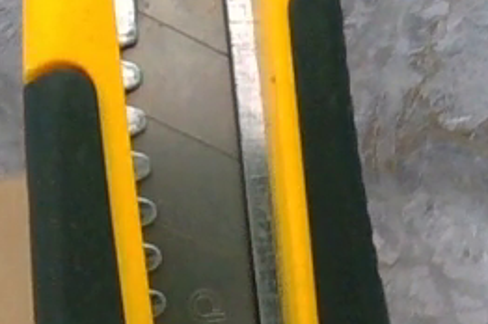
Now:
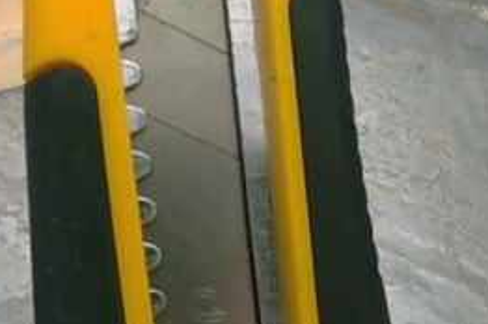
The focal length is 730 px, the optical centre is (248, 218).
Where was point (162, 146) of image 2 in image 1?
moved
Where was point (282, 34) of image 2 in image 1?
moved
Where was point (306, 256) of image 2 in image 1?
moved
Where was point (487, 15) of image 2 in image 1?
out of view
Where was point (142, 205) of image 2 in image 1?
moved
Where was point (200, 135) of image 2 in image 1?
moved
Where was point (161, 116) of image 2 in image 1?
moved
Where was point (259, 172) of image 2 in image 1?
moved
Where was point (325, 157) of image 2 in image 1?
on the gripper
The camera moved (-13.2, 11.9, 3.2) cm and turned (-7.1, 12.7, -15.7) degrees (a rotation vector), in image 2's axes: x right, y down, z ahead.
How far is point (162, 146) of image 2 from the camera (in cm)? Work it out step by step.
In image 1: it moved, so can't triangulate
Estimated depth ≈ 7.8 cm
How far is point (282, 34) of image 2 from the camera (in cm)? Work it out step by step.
In image 1: it moved, so can't triangulate
Estimated depth ≈ 7.1 cm
